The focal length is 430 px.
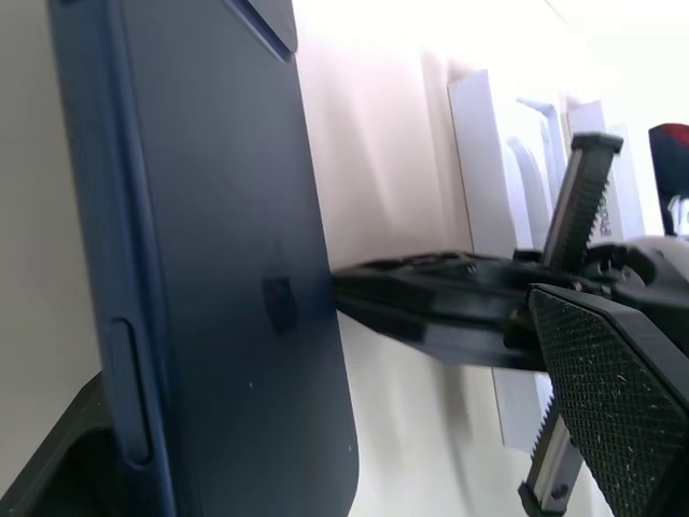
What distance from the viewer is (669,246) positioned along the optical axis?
0.489ft

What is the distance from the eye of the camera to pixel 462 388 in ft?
0.58

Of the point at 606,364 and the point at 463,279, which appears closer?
the point at 606,364

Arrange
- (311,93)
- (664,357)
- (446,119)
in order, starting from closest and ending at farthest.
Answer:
(664,357) → (311,93) → (446,119)

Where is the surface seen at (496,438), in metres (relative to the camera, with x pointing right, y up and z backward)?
(0.069, -0.081, -0.191)

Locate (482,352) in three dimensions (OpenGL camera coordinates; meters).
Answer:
(0.039, -0.026, -0.119)

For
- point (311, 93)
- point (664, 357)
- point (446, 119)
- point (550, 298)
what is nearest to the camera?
point (664, 357)

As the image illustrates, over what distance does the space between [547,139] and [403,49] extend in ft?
0.41

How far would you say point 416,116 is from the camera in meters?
0.18

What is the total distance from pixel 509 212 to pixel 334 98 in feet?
0.33

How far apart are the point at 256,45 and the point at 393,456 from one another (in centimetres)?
12.9

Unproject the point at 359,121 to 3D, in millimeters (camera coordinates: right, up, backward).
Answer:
(5, 50, -153)

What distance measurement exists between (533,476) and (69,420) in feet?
0.47

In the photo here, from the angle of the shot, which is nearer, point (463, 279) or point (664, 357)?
point (664, 357)

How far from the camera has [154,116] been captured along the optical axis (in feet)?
0.20

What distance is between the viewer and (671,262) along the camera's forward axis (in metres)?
0.14

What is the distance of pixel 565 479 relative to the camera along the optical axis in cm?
13.7

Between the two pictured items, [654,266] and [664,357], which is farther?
[654,266]

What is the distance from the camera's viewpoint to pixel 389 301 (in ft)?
0.39

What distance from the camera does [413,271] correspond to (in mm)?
118

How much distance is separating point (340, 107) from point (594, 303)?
103 mm

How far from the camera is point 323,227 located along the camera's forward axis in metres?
0.13
